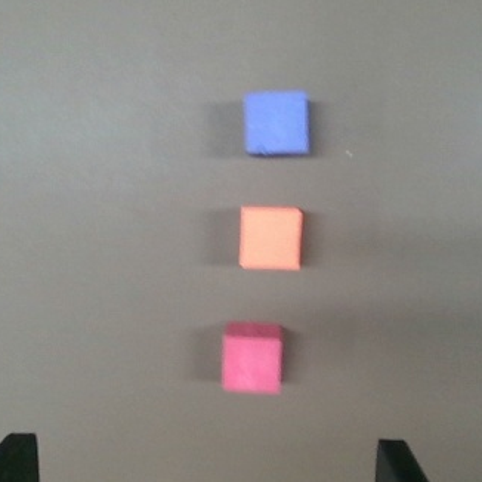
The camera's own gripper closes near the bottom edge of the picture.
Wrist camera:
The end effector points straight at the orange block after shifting 37 mm to the right and 51 mm up.
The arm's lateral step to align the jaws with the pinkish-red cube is 16 mm to the right.
